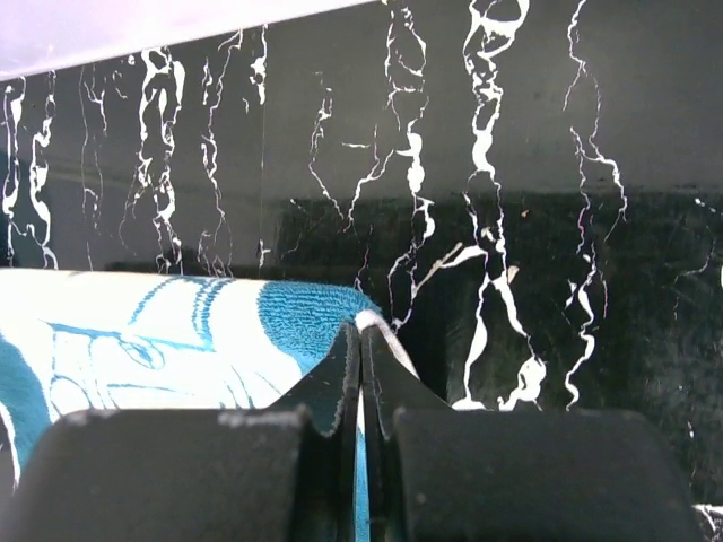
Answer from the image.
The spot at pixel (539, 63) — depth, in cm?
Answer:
Around 19.5 cm.
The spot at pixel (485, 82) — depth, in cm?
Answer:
Around 20.5 cm.
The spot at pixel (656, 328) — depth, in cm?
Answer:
Around 18.2 cm.
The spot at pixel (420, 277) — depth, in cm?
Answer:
Around 22.3 cm.
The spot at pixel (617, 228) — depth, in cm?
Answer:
Around 18.6 cm.
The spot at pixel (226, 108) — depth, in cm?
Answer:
Around 26.7 cm.
